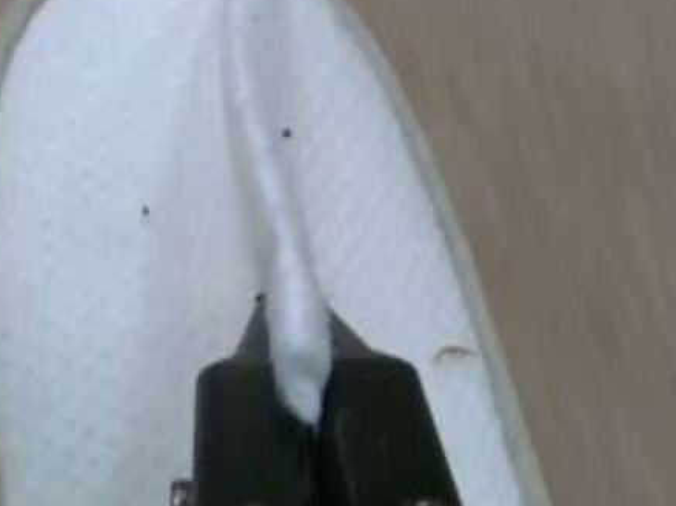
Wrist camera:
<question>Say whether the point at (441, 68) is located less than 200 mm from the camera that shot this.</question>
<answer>No</answer>
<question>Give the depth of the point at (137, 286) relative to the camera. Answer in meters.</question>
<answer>0.154</answer>
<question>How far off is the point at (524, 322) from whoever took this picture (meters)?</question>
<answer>0.234</answer>
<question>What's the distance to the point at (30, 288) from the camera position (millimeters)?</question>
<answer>150</answer>
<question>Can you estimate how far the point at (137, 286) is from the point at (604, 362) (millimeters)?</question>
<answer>145</answer>
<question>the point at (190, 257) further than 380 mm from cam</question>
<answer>No</answer>
